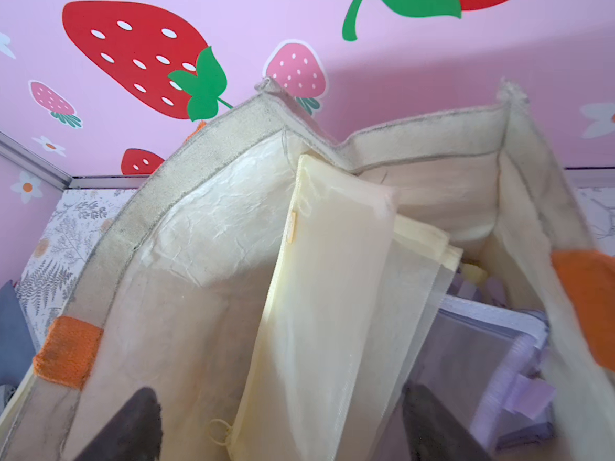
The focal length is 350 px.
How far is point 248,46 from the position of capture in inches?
13.00

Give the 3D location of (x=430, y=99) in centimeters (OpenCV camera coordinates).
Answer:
(11.5, -11.7, 33.9)

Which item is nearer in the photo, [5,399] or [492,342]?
[492,342]

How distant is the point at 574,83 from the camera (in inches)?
11.62

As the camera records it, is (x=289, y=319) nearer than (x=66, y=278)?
Yes

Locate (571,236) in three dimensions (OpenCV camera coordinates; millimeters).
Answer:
(96, 1, 138)

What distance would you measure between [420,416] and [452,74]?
0.293m

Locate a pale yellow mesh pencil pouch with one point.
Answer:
(325, 293)

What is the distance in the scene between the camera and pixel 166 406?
24.5cm

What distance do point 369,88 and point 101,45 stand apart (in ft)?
0.996

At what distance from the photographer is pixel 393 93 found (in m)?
0.341

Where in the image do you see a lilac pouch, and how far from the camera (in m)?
[490, 363], 0.225 m

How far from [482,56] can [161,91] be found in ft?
1.153

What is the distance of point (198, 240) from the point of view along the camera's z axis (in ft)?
0.915

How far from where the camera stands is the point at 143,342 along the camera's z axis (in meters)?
0.251

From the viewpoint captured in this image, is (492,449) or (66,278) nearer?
(492,449)

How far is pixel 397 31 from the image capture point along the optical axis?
0.931ft

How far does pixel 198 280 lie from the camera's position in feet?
0.979

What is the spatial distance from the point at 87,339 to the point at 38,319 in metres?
0.474
